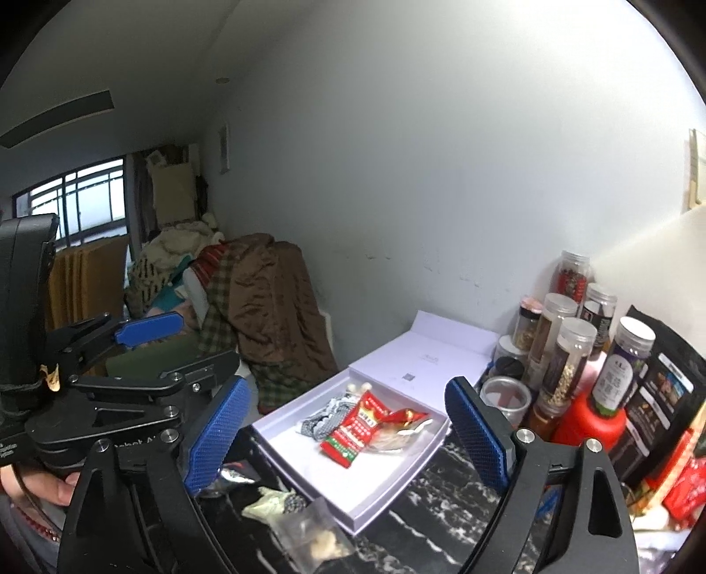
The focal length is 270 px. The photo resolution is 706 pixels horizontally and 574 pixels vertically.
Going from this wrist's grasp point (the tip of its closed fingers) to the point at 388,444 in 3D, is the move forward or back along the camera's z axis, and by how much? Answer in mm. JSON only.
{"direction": "forward", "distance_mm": 238}

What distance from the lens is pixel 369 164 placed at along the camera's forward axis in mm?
703

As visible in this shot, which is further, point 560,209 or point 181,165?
point 181,165

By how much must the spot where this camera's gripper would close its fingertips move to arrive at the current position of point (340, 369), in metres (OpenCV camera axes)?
(-0.035, 0.248, 0.994)

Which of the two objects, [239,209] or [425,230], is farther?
[239,209]

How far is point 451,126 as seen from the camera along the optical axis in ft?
1.573

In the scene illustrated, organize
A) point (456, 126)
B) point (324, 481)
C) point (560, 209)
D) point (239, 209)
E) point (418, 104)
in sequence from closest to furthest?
point (324, 481), point (560, 209), point (456, 126), point (418, 104), point (239, 209)

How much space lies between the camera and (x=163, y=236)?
172.8cm

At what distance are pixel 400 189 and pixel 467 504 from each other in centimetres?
68.3

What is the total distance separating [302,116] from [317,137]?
0.512ft

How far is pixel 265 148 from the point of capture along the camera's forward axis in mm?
1165

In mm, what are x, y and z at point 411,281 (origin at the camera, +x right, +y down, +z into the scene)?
(167, -55, 705)

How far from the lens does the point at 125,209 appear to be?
7.820 ft

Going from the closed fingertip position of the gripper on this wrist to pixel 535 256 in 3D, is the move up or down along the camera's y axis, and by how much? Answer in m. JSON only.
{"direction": "up", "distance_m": 0.124}

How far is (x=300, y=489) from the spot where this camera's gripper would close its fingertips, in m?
0.312

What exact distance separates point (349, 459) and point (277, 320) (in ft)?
2.089

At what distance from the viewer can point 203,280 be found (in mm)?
804

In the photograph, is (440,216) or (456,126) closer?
(456,126)

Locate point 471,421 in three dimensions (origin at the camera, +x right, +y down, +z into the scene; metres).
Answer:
(0.044, 0.043, 0.083)

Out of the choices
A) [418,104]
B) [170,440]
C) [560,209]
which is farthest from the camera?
[418,104]

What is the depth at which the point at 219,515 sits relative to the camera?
0.261m

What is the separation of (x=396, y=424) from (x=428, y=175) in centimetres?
53.4

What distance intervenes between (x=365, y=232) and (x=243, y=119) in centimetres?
129.0

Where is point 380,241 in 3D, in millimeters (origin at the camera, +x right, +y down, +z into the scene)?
(90, -172, 757)

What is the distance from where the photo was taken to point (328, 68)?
688 millimetres

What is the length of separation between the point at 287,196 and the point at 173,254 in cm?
125.3

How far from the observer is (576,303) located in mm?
306
